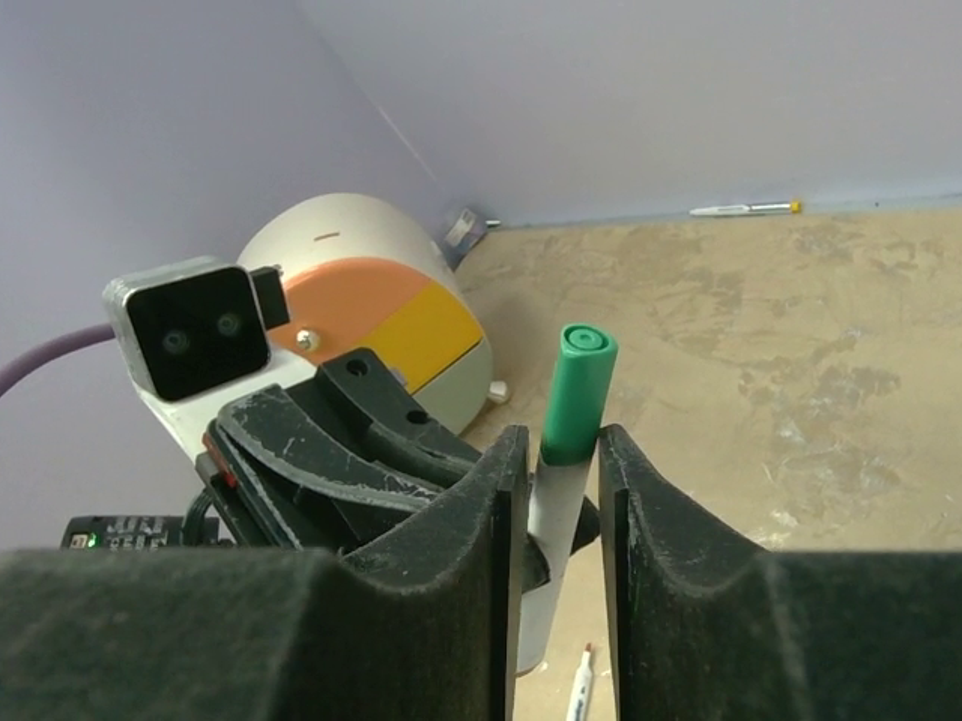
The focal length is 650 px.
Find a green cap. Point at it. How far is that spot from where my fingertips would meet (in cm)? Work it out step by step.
Where the fingertips would meet: pixel (562, 438), depth ≈ 15.0 cm
Green cap: pixel (591, 349), depth ≈ 12.7 cm
Forward = object depth - fingertip depth = 12.7 - 15.0 = -2.3 cm
Right of the fingertips ≈ 0.6 cm
Down from the fingertips ≈ -2.0 cm
Distance = √(forward² + right² + down²) = √((-2.3)² + 0.6² + (-2.0)²) = 3.1 cm
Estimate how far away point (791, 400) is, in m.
0.53
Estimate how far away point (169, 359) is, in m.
0.22
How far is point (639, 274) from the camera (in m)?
0.72
